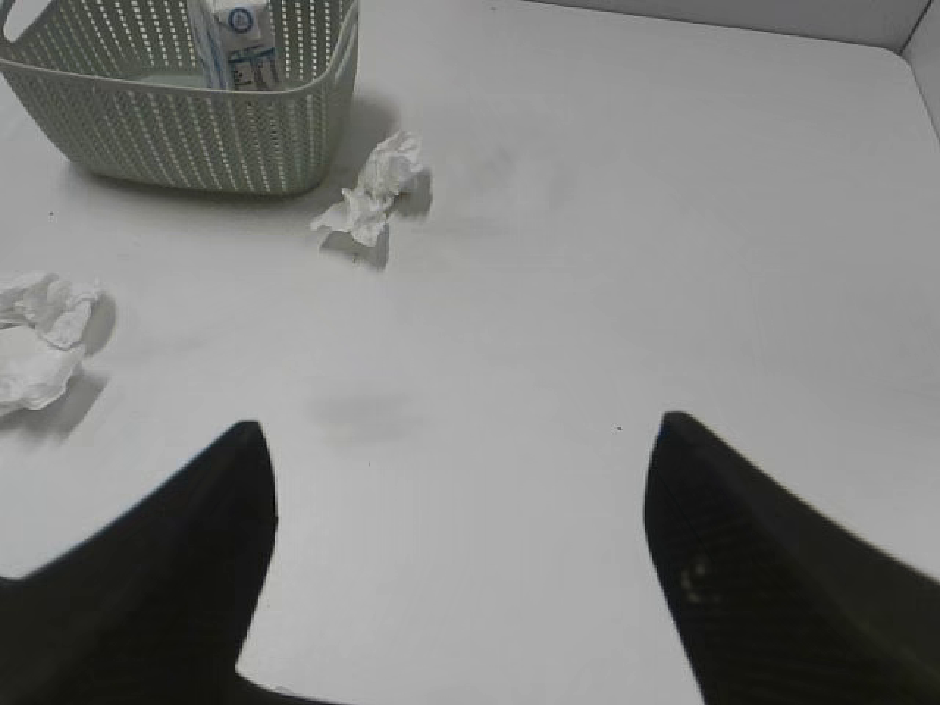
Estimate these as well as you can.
<question>My fingers vs the basket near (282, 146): how far apart, left to right?
A. 10.2 cm left
B. 10.2 cm right</question>
<answer>A</answer>
<question>How much approach distance remains between the fingertips and the basket?
A. 19.2 cm
B. 102.6 cm
C. 58.7 cm
D. 33.6 cm</question>
<answer>D</answer>
